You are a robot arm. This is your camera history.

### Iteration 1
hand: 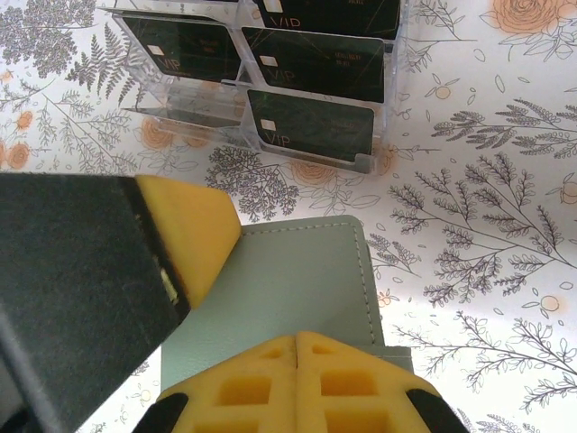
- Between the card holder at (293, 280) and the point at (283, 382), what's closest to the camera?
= point at (283, 382)

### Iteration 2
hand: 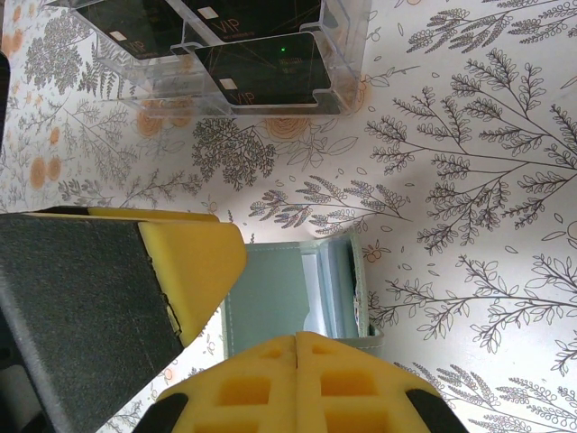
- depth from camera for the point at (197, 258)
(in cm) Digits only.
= 9.9
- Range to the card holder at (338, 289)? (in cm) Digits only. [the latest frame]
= 20.2
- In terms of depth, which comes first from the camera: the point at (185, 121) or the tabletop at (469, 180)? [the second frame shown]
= tabletop at (469, 180)

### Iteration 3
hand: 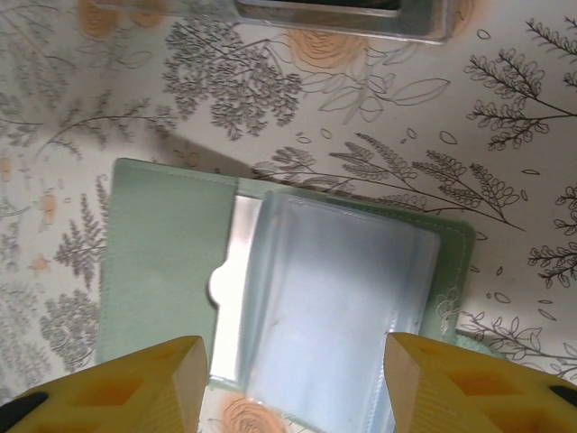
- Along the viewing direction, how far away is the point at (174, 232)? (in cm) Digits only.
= 16.7
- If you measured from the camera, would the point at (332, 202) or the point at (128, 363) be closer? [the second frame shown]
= point at (128, 363)
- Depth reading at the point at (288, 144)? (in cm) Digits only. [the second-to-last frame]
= 23.6
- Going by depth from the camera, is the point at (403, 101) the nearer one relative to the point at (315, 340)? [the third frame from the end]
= No.
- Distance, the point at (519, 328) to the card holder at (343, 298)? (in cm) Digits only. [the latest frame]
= 6.4
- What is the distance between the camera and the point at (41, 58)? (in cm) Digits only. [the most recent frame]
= 22.9
